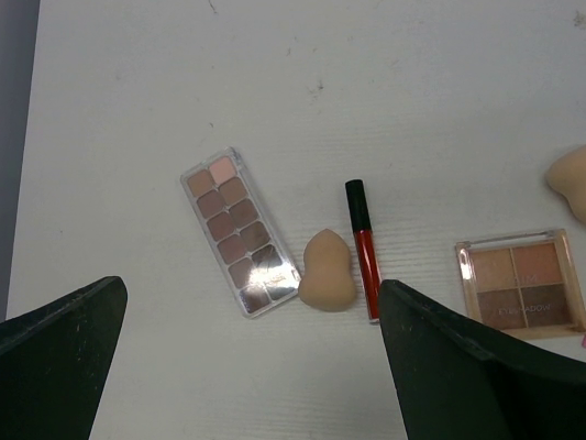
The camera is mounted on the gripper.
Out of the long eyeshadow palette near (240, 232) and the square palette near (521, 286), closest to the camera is the square palette.
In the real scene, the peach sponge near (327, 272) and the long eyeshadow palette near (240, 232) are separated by 8 cm, point to point.
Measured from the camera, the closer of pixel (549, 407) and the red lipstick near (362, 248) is pixel (549, 407).
